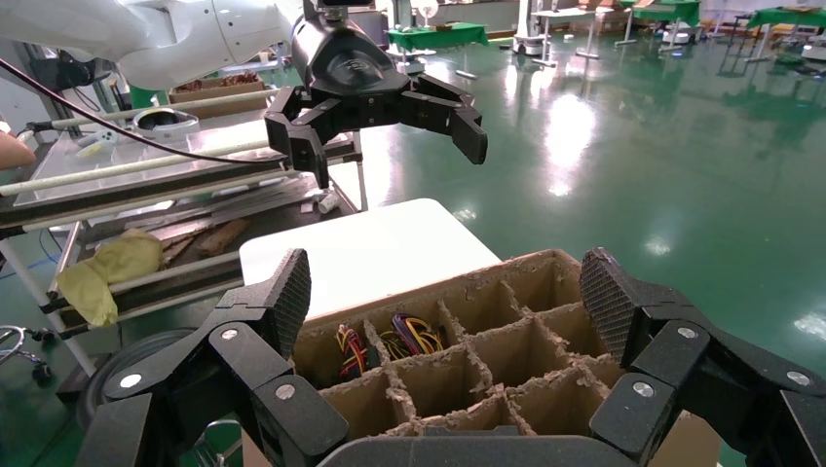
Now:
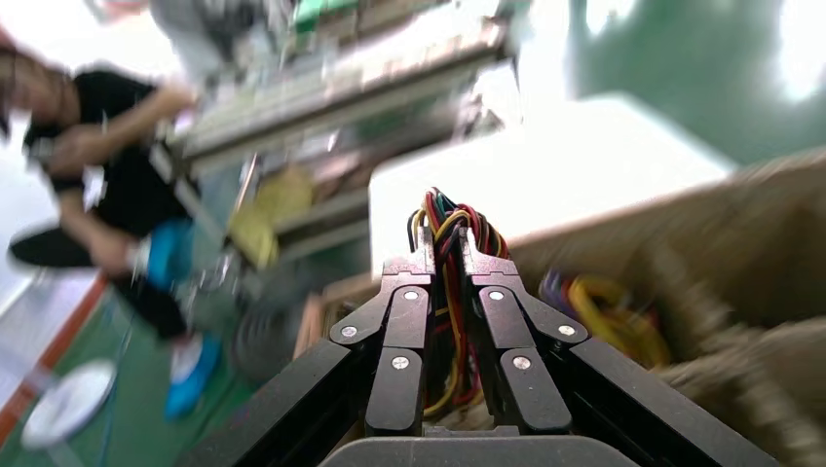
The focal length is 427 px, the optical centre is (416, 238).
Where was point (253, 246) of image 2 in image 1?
[90, 303]
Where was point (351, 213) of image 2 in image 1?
[202, 274]
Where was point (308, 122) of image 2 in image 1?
[169, 188]
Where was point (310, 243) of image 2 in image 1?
[154, 303]
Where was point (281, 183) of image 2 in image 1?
[125, 242]
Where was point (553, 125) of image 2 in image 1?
[388, 215]
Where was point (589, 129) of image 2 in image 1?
[413, 221]
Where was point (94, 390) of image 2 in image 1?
out of view
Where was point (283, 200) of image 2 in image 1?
[128, 258]
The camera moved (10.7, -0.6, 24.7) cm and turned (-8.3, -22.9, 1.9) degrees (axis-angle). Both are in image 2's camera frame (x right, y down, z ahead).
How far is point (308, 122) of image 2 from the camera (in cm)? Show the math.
In image 1: (169, 188)
Lens distortion: small
Corrected for the turn = (169, 188) rotated by (8.3, 22.9, -1.9) degrees = (357, 139)
Parallax in x = 357 - 308 = 49 px
Pixels from centre = 357 - 416 = -59 px
Depth = (focal length * move right - pixels from centre * move ahead) / parallax = (427 * 10.7 - (-59) * 24.7) / 49 = (4568.9 - (-1457.3)) / 49 = 6026.2 / 49 = 123.0 cm
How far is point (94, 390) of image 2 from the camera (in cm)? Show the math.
In image 1: out of view, so can't triangulate
Depth by eye ~ 197.9 cm
